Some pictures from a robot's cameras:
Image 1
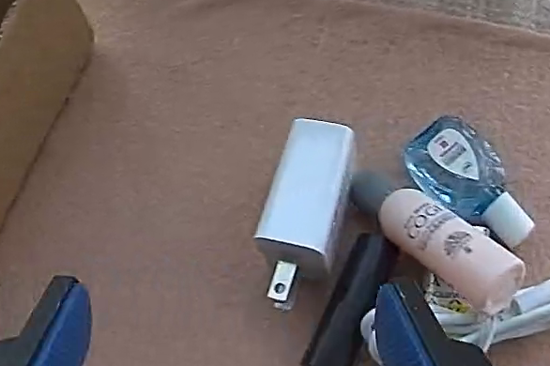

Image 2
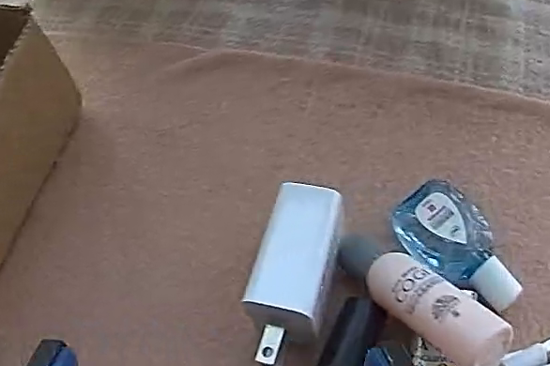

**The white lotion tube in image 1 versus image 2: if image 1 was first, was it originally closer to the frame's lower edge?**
No.

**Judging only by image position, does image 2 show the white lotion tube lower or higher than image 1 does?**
Lower.

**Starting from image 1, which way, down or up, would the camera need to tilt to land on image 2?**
Up.

